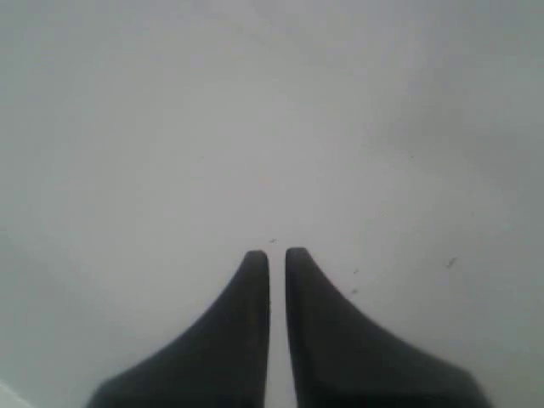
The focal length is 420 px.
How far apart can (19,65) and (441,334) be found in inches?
30.22

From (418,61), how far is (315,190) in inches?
9.02

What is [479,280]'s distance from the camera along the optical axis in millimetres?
568

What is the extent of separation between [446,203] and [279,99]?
27.9 cm

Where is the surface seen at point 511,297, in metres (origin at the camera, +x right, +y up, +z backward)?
(0.321, -0.151, -0.564)

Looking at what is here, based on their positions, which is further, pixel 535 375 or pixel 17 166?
pixel 17 166

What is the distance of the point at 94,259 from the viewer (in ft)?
2.176

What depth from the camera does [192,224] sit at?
25.18 inches

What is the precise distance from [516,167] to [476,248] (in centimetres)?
12.0

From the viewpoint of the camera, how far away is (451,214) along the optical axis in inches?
22.63

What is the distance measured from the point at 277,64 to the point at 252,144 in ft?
0.409

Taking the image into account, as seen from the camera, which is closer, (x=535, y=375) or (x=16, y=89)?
(x=535, y=375)

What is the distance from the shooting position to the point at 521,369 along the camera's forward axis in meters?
0.562

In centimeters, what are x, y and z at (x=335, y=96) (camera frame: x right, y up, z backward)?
(9.4, 12.8, -60.7)

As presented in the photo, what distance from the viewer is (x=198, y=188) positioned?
641 millimetres

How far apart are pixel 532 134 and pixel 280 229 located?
361 mm

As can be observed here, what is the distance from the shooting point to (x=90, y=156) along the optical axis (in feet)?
2.201

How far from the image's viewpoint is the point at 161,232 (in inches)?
25.50

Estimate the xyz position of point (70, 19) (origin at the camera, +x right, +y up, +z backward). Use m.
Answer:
(-0.322, 0.266, -0.679)

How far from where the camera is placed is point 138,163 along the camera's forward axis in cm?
65.8
